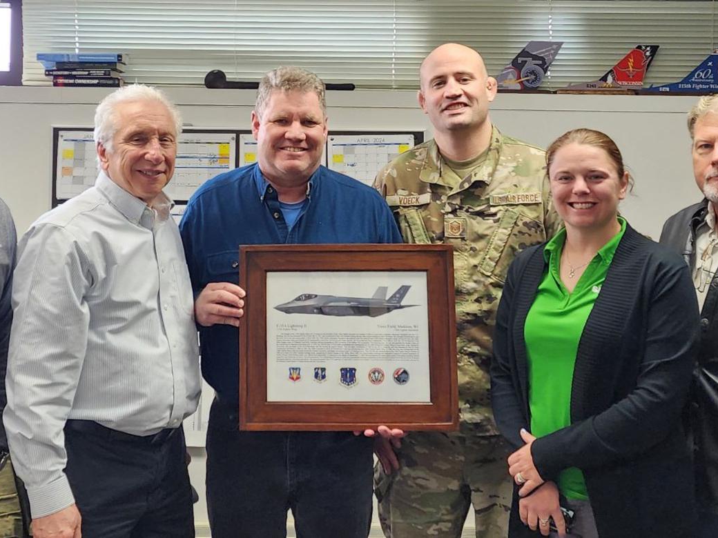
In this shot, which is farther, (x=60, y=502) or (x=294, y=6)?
(x=294, y=6)

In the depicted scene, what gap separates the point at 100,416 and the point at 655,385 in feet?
4.22

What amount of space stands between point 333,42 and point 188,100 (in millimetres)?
946

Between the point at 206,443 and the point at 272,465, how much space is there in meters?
0.22

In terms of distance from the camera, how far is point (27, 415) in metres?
1.48

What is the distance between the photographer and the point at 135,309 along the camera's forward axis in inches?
64.4

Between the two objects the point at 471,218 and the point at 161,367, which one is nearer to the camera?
the point at 161,367

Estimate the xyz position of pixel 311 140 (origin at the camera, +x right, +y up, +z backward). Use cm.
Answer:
(-14, 36, -191)

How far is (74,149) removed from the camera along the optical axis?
136 inches

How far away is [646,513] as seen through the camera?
1614 mm

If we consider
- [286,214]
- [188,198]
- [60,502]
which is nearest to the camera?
[60,502]

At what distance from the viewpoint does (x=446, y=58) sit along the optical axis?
2247 millimetres

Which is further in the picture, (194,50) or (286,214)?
(194,50)

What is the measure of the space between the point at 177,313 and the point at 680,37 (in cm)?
358

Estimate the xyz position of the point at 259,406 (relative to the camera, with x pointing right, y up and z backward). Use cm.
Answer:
(-26, -36, -176)

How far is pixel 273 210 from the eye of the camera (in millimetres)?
1980

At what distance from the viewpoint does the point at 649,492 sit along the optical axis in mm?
1621

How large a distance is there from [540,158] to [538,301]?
0.66 meters

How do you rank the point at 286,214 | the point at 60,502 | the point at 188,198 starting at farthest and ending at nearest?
the point at 188,198
the point at 286,214
the point at 60,502

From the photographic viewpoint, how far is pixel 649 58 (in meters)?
4.00

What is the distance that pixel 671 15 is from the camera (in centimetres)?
407

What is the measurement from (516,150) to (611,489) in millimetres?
1112

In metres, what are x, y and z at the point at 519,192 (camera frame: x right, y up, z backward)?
(0.50, 0.24, -2.18)
